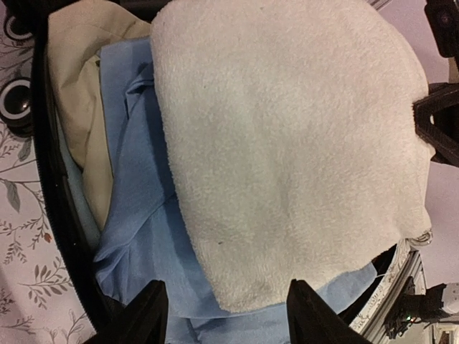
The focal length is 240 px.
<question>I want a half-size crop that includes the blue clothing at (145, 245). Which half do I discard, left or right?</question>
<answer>right</answer>
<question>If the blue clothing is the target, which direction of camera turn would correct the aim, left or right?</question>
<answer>left</answer>
